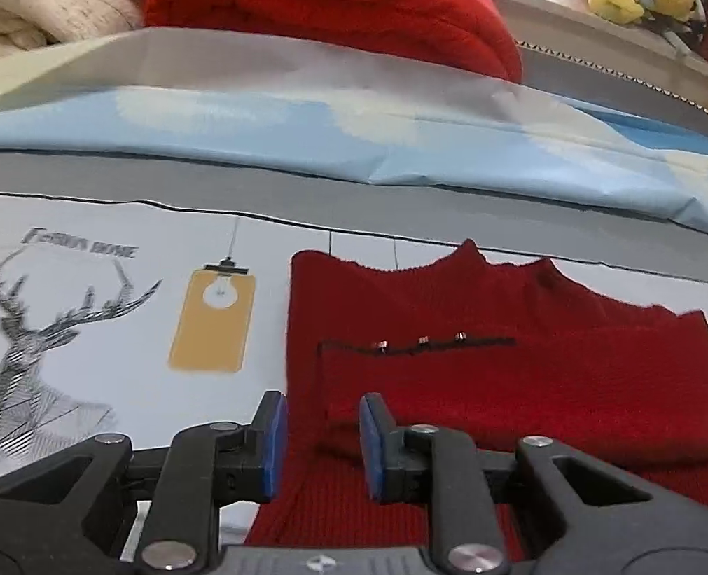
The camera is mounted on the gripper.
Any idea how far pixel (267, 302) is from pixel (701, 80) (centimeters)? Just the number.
141.0
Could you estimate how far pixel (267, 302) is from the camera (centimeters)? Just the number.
46.0
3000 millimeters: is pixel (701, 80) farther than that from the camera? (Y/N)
N
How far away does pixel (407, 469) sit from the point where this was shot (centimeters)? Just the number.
9.8
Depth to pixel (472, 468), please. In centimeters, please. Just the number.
8.9
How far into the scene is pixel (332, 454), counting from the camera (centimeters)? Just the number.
35.0
